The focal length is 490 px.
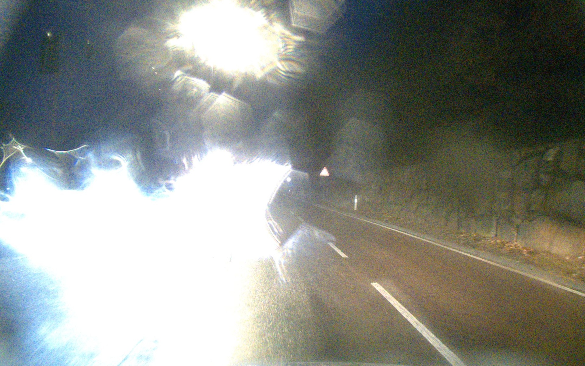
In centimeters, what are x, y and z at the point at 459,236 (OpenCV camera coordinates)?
(478, 158, 1450)

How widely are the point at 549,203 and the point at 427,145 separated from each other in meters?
19.8

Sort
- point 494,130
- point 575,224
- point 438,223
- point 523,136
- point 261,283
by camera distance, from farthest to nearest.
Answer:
point 494,130 → point 523,136 → point 438,223 → point 575,224 → point 261,283

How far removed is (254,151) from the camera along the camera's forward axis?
25.4 metres

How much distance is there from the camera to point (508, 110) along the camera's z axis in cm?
2096

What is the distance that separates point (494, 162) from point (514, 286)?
691 cm

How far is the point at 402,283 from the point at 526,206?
5.62m

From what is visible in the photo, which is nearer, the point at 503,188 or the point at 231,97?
the point at 503,188

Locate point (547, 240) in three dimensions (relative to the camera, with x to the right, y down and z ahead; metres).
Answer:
(5.49, 1.27, 10.81)

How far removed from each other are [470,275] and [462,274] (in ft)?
0.43

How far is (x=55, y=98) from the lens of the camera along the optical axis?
123ft

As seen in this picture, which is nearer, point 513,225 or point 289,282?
point 289,282

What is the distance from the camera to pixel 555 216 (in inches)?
423

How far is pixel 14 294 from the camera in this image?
23.4 feet

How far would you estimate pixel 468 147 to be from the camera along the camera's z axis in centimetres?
2479

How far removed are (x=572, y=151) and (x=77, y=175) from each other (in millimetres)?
76111

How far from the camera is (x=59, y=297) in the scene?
7016 millimetres

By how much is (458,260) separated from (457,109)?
53.9 feet

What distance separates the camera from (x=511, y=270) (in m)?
9.67

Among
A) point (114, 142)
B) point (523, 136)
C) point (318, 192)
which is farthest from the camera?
point (318, 192)

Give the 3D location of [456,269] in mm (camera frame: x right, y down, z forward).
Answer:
(3112, 1666, 9629)

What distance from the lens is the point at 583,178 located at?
10.1 m

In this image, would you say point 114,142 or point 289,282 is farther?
point 114,142
